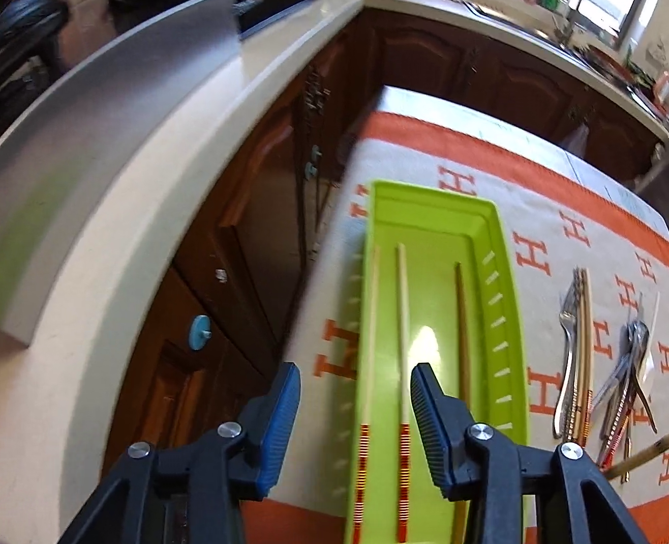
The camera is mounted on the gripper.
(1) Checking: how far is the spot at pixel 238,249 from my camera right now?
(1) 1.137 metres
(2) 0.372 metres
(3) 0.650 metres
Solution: 2
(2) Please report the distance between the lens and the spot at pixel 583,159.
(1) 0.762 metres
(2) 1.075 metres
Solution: 1
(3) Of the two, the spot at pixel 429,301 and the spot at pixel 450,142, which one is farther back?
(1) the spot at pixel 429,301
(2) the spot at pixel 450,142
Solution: 2
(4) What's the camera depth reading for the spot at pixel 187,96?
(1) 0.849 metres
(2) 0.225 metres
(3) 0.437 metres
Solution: 2
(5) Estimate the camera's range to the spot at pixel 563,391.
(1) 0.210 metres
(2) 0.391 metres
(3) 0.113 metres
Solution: 1
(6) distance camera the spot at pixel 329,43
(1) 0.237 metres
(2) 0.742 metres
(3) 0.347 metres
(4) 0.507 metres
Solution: 4
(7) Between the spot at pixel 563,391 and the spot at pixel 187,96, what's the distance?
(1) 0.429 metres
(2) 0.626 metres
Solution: 1
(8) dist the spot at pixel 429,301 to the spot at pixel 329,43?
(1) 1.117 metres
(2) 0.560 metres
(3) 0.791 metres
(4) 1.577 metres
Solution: 2
